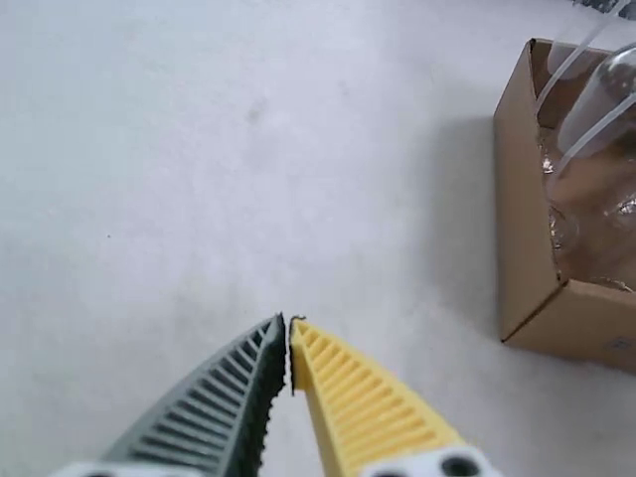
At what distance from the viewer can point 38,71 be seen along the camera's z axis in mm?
270

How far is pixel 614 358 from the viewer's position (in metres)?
0.186

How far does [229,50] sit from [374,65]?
0.096 m

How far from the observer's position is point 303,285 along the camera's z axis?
0.661 ft

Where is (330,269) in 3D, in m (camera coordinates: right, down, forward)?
(0.006, 0.014, 0.207)

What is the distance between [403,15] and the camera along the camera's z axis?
33.9 centimetres

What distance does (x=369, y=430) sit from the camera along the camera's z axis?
90 millimetres

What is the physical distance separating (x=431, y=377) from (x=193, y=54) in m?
0.242

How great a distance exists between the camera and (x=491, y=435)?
0.565ft

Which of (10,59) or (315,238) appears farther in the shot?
(10,59)

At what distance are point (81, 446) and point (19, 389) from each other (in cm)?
3.5

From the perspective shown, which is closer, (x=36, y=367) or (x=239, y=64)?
(x=36, y=367)

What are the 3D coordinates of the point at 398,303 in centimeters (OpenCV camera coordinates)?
(3.6, 2.8, 20.0)

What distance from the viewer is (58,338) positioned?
0.180m

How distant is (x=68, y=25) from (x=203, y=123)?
132 millimetres

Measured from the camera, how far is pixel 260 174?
0.782ft

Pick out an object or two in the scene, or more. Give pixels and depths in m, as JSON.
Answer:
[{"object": "bare white table", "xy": [149, 149], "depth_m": 0.241}]
